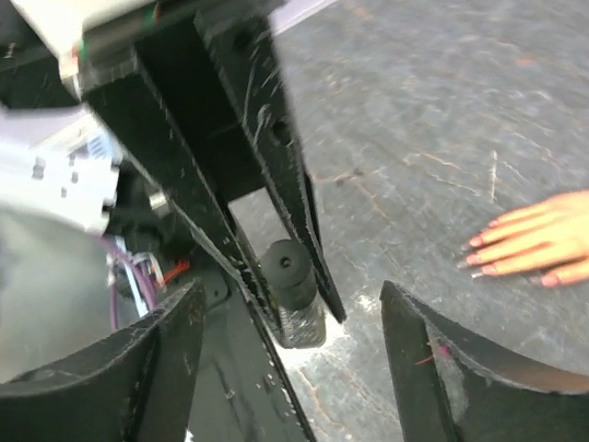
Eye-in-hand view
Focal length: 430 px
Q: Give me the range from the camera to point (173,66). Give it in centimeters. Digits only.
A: 14.7
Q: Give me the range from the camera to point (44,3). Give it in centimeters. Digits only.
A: 13.0
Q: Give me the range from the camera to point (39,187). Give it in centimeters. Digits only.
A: 38.5
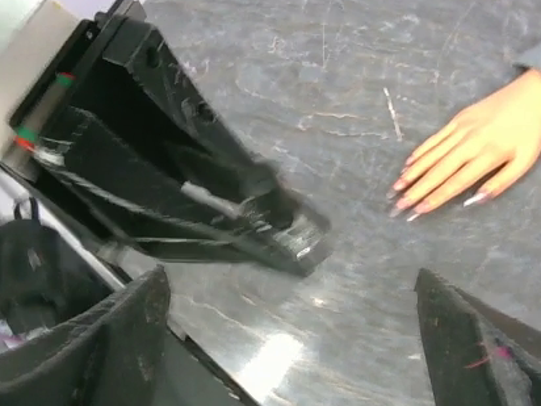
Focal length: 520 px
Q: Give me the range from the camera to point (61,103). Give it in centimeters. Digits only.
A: 18.0
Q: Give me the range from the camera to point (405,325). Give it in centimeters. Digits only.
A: 46.1
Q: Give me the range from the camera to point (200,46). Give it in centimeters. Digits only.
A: 64.3
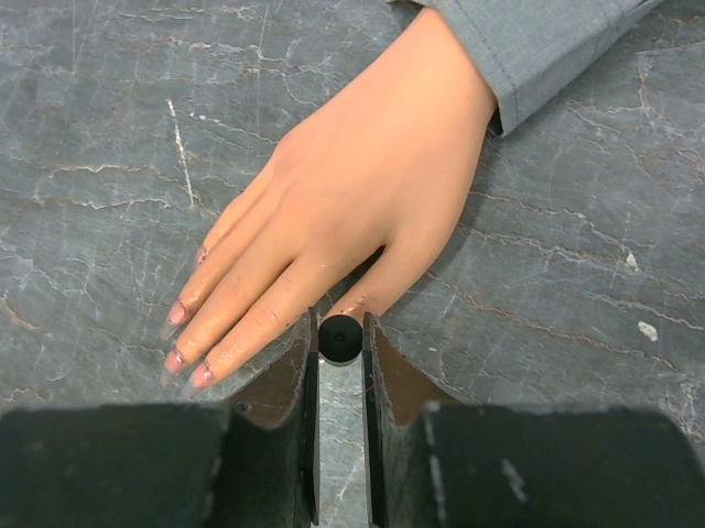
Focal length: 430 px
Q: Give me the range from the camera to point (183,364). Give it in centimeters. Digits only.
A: 19.3
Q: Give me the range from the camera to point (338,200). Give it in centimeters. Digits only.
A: 16.6
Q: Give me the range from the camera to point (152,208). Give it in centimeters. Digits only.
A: 22.9
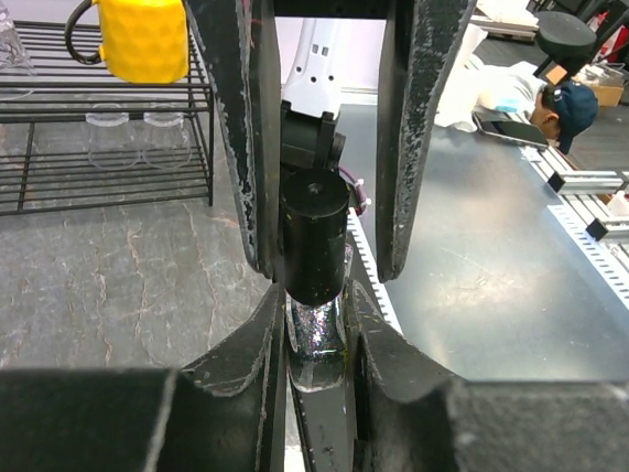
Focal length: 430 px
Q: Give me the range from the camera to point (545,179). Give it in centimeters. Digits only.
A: 74.9
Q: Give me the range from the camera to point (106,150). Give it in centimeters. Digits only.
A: 58.9
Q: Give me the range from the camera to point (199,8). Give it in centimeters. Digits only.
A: 8.0
